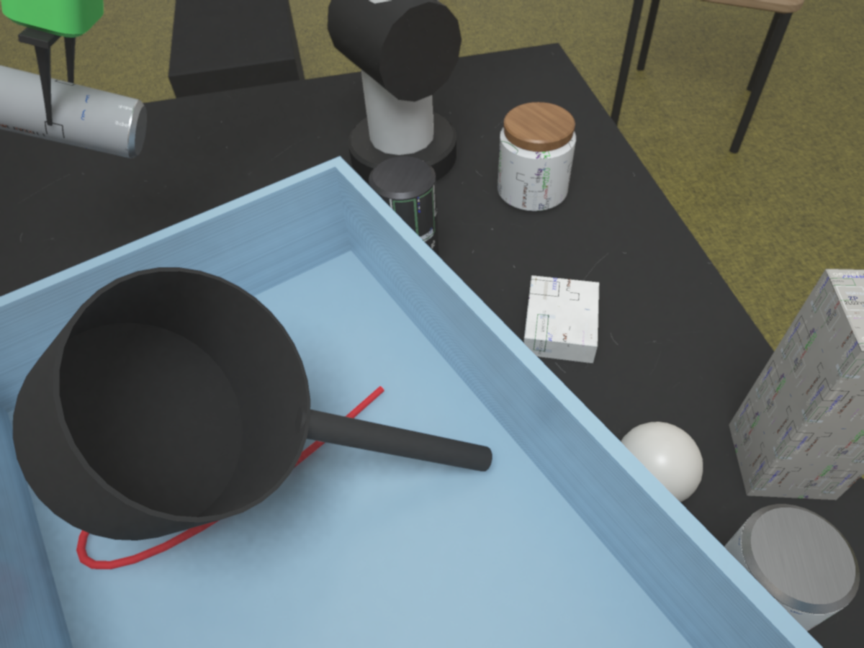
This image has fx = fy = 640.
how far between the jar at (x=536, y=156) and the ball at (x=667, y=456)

About 365 millimeters.

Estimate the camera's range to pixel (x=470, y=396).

About 604 millimeters.

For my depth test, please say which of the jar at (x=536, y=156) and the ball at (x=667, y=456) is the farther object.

The jar.

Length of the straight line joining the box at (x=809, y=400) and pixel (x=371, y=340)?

About 386 millimeters.

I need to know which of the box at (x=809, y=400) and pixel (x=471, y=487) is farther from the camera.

Pixel (x=471, y=487).

